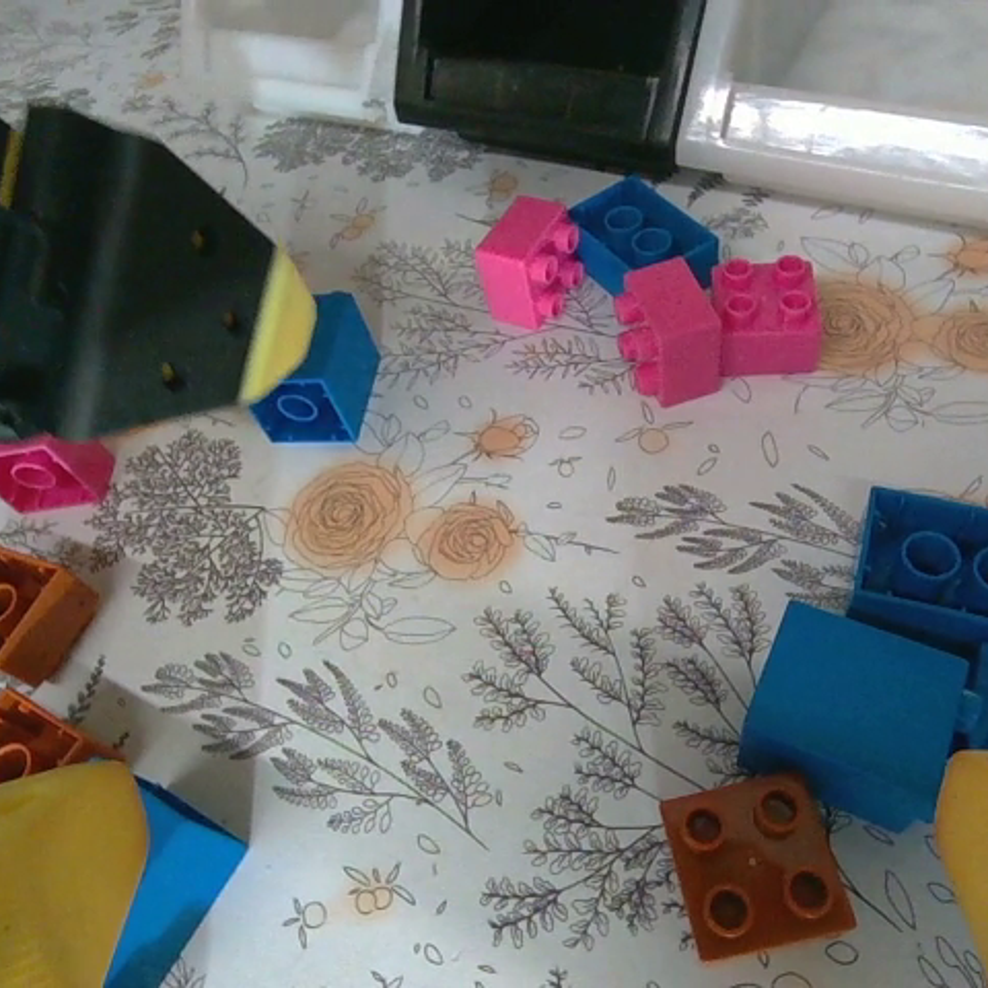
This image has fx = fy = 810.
> If the gripper's lateral error is its position minus the orange lego @ (x=752, y=853)'s, with rightward positive in the camera view, is that error negative or positive?
negative
> If the blue lego @ (x=315, y=406) were pushed a little toward the left edge of the frame, would it get farther from the centre?
yes
> If both were the same real size, which would look bigger in the photo: the orange lego @ (x=752, y=853) or the blue lego @ (x=315, y=406)?
the orange lego
> If this picture were projected onto a screen, which side would the orange lego @ (x=752, y=853) be on for the audience in front: right or left?
right
> Someone named the side of the blue lego @ (x=315, y=406) that the blue brick @ (x=857, y=704) is on and got it right. Which side did they name, right or left?
right
> Would the blue lego @ (x=315, y=406) have a smaller row number than the orange lego @ (x=752, y=853) in an image array where row 0 is the top?
yes
